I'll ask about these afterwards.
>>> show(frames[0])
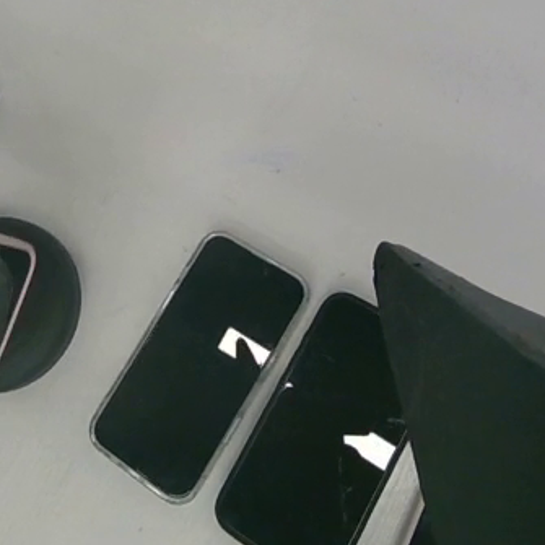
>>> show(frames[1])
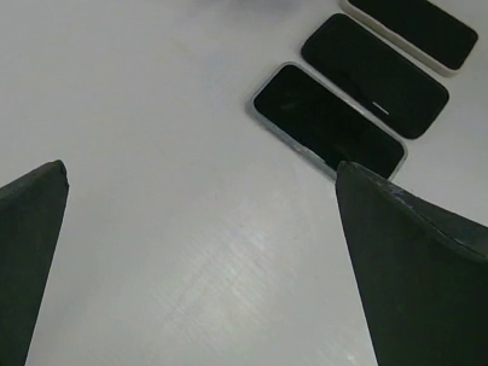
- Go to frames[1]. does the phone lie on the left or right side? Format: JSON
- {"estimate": "right"}
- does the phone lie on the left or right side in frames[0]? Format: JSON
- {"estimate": "left"}
